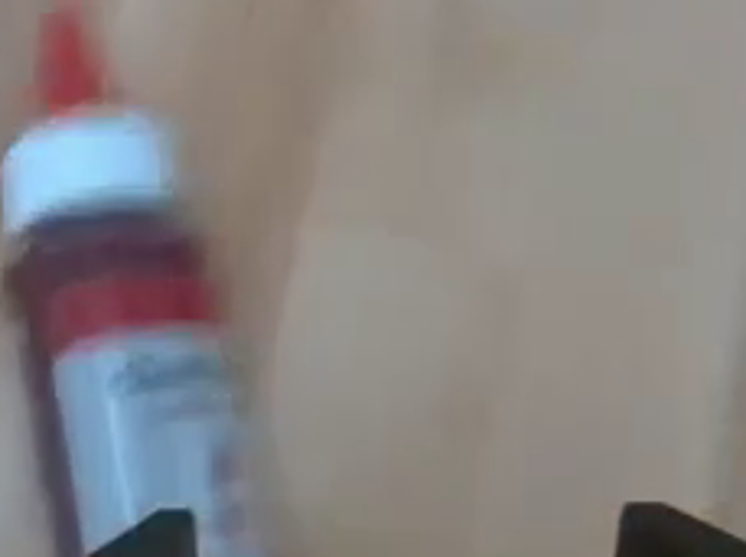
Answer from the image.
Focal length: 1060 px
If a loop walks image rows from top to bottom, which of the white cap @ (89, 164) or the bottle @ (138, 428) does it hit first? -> the white cap
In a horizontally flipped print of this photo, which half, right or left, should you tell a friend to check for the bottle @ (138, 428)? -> right
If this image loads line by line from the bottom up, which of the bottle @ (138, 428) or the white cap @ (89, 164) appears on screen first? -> the bottle
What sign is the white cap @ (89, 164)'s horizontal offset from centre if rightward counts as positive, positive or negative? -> negative
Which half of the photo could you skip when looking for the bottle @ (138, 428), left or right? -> right
